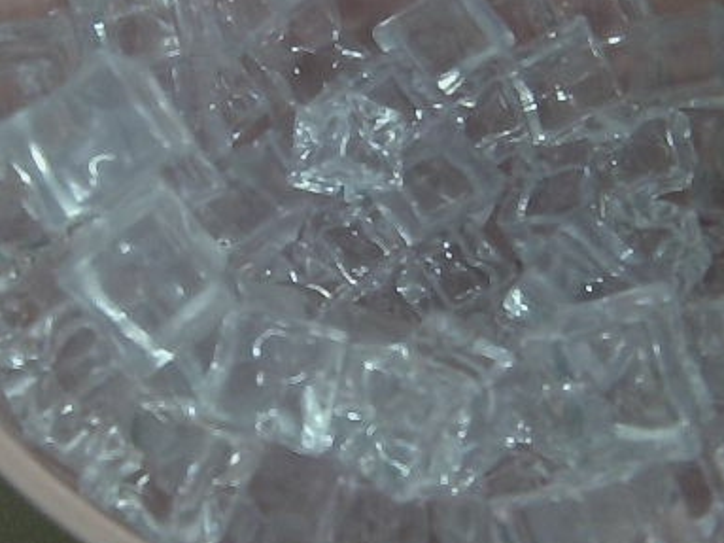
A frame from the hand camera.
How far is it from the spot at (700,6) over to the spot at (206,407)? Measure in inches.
~6.0 inches
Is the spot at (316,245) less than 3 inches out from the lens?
no
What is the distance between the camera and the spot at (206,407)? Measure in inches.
I'd say 5.8 inches.
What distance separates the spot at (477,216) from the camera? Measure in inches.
Roughly 7.9 inches.
